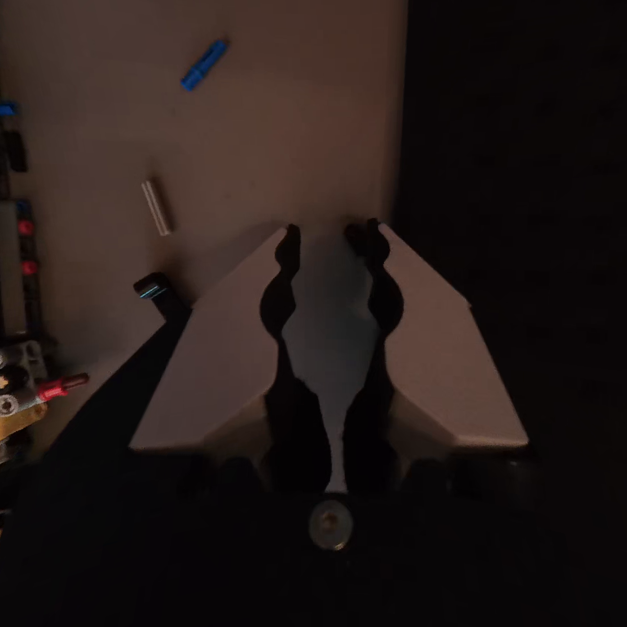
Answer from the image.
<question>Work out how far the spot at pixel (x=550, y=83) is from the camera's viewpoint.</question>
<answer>I'd say 122mm.</answer>
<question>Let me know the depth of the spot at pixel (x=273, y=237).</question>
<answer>I'd say 125mm.</answer>
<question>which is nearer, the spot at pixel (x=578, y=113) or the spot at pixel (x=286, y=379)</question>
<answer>That would be the spot at pixel (x=286, y=379).</answer>
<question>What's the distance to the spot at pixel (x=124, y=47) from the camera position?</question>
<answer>The spot at pixel (x=124, y=47) sits about 144mm away.</answer>
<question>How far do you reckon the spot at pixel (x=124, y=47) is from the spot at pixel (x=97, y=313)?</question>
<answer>Roughly 111mm in a straight line.</answer>
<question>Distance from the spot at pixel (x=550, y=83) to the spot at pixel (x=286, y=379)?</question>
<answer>Looks like 144mm.</answer>
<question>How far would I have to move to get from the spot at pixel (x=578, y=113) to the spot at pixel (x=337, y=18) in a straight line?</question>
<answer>~105mm</answer>
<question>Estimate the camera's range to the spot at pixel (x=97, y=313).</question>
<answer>157mm.</answer>
